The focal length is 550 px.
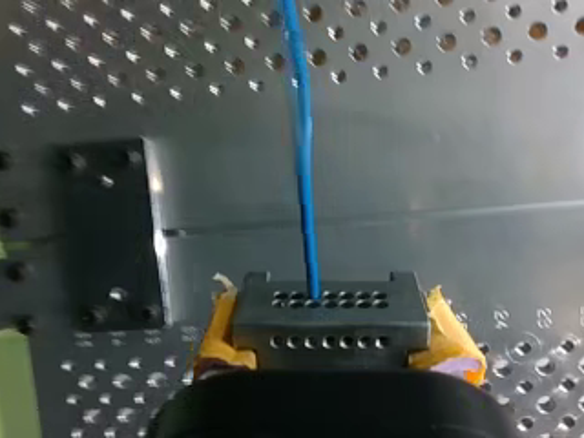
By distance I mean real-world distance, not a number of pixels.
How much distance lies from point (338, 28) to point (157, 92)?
94 millimetres

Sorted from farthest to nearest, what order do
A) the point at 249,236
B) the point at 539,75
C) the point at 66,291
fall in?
the point at 66,291 > the point at 249,236 > the point at 539,75

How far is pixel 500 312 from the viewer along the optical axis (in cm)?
26.4

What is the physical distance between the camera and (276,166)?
10.80 inches

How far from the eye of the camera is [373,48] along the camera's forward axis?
0.259 m

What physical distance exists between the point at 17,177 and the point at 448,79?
226mm

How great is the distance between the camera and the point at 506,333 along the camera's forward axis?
10.41 inches

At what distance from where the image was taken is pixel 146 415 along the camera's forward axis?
11.99 inches

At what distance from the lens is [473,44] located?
251 millimetres

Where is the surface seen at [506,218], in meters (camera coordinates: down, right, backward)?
(0.000, 0.102, -0.258)

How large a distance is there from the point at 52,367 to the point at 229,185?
0.145 m

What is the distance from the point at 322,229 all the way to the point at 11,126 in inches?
6.69

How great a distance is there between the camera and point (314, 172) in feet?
0.890

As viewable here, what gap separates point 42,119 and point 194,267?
10.8cm

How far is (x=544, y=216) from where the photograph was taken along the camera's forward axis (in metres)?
0.254

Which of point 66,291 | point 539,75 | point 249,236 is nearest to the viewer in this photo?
point 539,75

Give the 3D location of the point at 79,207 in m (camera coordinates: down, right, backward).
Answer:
(-0.006, -0.110, -0.292)

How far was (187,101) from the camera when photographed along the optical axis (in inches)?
10.93

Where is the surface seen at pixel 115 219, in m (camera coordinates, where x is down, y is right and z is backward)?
(0.001, -0.090, -0.289)

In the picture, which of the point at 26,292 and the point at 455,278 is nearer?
the point at 455,278

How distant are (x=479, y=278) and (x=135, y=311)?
0.578 feet

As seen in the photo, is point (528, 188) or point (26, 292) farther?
point (26, 292)

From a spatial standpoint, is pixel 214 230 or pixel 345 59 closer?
pixel 345 59
